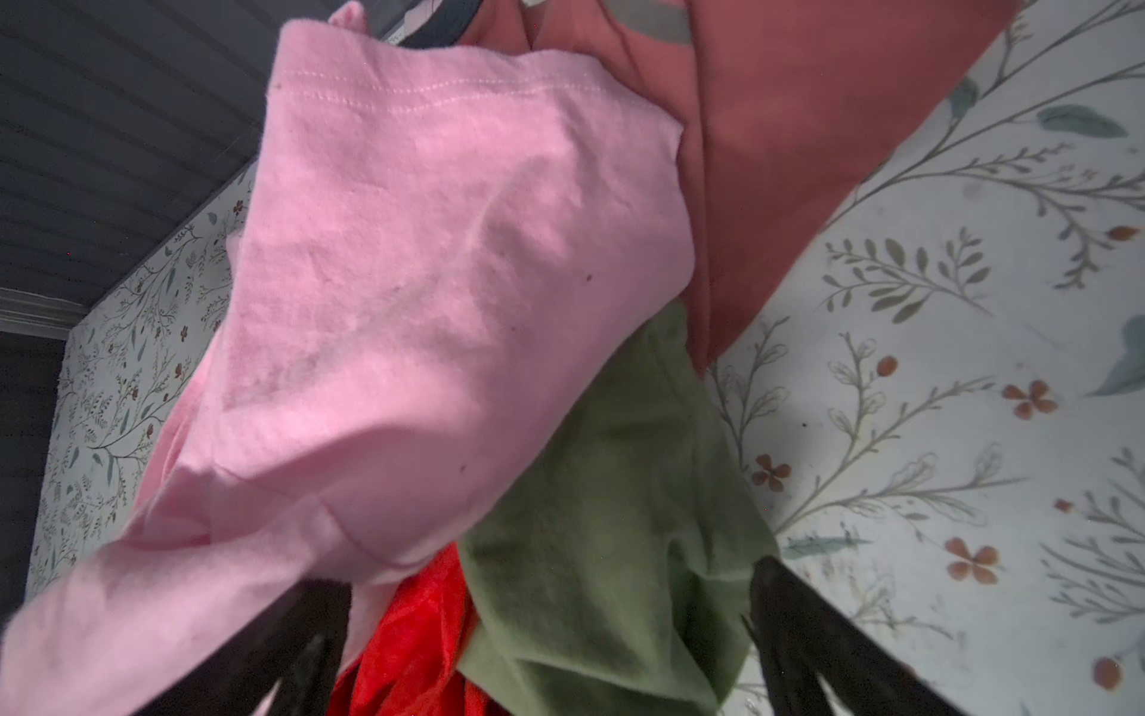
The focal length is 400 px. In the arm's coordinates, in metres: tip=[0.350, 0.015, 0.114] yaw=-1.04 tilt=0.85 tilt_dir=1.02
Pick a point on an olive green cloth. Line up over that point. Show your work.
Olive green cloth: pixel (610, 558)
Where the gripper would land: (592, 553)
Error right in the picture ≈ 0.005 m
Error up in the picture ≈ -0.002 m
Picture right, in the arm's axes = (cos(yaw), sin(yaw)) = (cos(-1.04), sin(-1.04)) = (0.506, -0.862)
Picture up, in the arm's axes = (-sin(yaw), cos(yaw)) = (0.862, 0.506)
Move = error right × picture right + error up × picture up = 0.005 × (0.506, -0.862) + (-0.002) × (0.862, 0.506) = (0.001, -0.005) m
New position = tip + move = (0.350, 0.015) + (0.001, -0.005) = (0.351, 0.010) m
Distance to move = √(0.001² + (-0.005)²) = 0.005 m
Already lined up (within 0.02 m)? 0.005 < 0.02, so yes
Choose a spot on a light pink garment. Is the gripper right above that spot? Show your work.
Light pink garment: pixel (467, 240)
Where the gripper would land: (592, 553)
Error right in the picture ≈ -0.027 m
Error up in the picture ≈ 0.087 m
Picture right, in the arm's axes = (cos(yaw), sin(yaw)) = (cos(-1.04), sin(-1.04)) = (0.506, -0.862)
Picture up, in the arm's axes = (-sin(yaw), cos(yaw)) = (0.862, 0.506)
Move = error right × picture right + error up × picture up = -0.027 × (0.506, -0.862) + 0.087 × (0.862, 0.506) = (0.061, 0.067) m
New position = tip + move = (0.350, 0.015) + (0.061, 0.067) = (0.411, 0.082) m
Distance to move = √(0.061² + 0.067²) = 0.091 m
Lined up (within 0.02 m)? 0.091 ≥ 0.02, so no
